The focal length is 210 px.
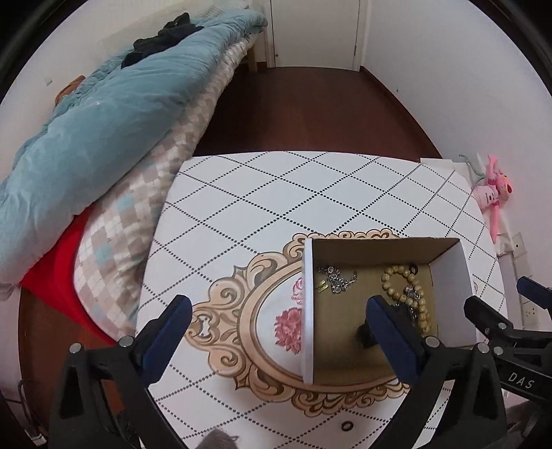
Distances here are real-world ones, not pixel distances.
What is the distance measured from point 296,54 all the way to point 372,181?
6.594ft

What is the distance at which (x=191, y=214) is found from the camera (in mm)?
276

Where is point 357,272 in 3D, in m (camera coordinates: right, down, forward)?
(0.091, 0.043, 0.227)

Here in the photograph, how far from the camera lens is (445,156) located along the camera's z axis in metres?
0.797

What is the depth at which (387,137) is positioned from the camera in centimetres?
102.7

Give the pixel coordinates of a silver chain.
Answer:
(336,282)

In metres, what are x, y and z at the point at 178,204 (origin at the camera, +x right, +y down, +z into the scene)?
(-0.145, -0.043, 0.284)

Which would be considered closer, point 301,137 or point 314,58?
point 301,137

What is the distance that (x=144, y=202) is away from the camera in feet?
0.965

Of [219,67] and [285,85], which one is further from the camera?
[285,85]

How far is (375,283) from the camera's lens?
22.0cm

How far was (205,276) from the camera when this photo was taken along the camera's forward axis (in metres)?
0.235

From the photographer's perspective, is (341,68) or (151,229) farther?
(341,68)

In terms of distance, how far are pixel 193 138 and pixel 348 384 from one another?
515mm

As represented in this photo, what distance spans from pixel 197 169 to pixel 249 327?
25.4cm

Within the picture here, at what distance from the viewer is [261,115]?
1.133 m

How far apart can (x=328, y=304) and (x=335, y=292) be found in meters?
0.015

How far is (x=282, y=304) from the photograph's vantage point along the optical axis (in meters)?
0.218
